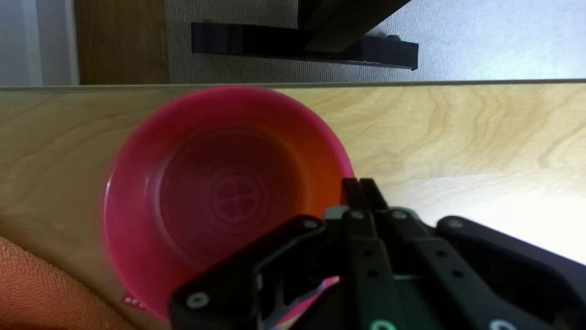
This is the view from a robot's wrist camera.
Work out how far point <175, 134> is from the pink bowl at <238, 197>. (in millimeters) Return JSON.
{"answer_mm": 49}
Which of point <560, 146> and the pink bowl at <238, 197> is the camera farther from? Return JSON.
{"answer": "point <560, 146>"}
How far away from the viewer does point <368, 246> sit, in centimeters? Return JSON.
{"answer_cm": 10.0}
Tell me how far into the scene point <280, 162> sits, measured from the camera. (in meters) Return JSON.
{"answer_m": 0.191}
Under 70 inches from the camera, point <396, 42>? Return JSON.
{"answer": true}
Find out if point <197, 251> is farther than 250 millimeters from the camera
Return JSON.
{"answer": false}
